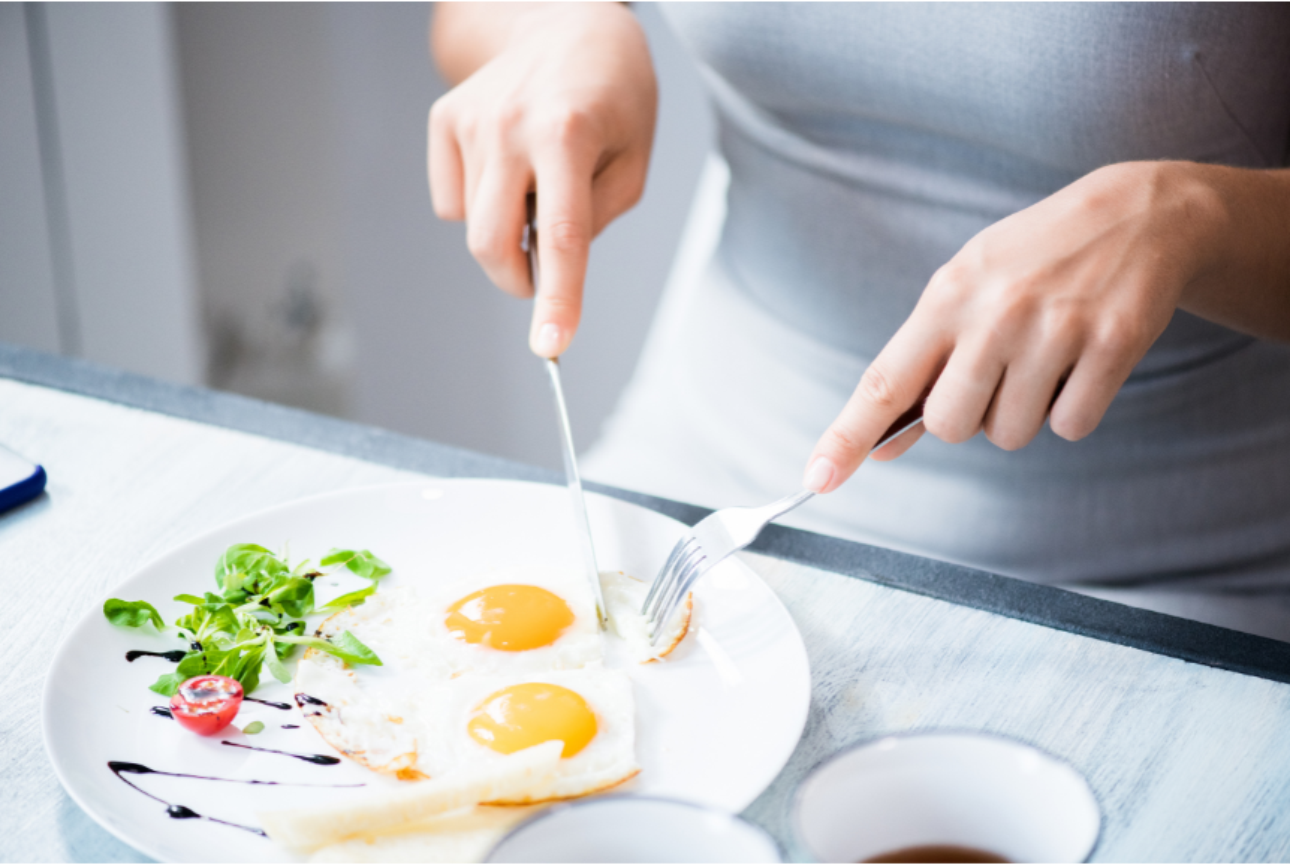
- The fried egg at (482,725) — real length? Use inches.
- Approximately 4.4 inches.
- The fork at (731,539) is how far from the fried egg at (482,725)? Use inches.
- Approximately 4.5 inches.
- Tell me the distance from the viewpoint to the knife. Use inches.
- Approximately 23.9 inches.
